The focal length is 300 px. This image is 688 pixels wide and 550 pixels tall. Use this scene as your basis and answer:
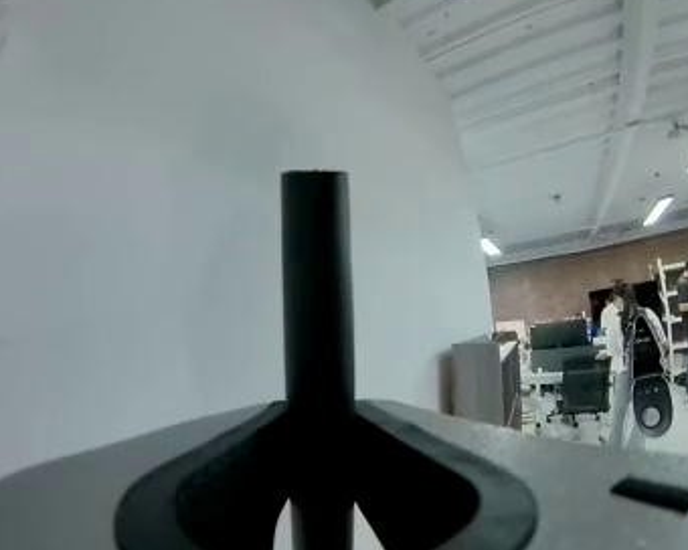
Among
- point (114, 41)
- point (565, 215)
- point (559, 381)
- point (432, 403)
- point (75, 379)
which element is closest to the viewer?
point (75, 379)

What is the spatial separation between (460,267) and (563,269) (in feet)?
23.026

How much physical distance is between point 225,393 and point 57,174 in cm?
30.2

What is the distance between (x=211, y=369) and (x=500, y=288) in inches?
314.93

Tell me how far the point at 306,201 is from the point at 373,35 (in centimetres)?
129.1

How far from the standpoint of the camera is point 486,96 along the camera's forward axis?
2068 millimetres

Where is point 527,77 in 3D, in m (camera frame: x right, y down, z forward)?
(1.377, -1.432, 1.838)

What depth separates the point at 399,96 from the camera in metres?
1.073

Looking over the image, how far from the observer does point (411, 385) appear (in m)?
0.748

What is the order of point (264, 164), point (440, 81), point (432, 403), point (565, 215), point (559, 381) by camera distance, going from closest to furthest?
point (264, 164) < point (432, 403) < point (440, 81) < point (559, 381) < point (565, 215)

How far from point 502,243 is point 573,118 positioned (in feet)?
14.616

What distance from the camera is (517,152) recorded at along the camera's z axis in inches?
113.48

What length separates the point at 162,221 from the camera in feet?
1.004

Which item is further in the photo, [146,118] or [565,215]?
[565,215]

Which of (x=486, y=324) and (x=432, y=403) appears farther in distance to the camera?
(x=486, y=324)

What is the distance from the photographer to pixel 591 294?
604.0cm

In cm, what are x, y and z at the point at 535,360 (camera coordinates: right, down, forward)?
(231.2, 104.7, 335.0)

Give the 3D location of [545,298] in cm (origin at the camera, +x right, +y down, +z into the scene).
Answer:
(477.0, 58.1, 660.5)

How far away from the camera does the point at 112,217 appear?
0.260 meters

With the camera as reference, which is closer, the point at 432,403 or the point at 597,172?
the point at 432,403

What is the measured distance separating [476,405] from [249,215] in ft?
2.627

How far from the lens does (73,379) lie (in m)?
0.211

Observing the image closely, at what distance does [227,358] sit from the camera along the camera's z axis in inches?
13.84
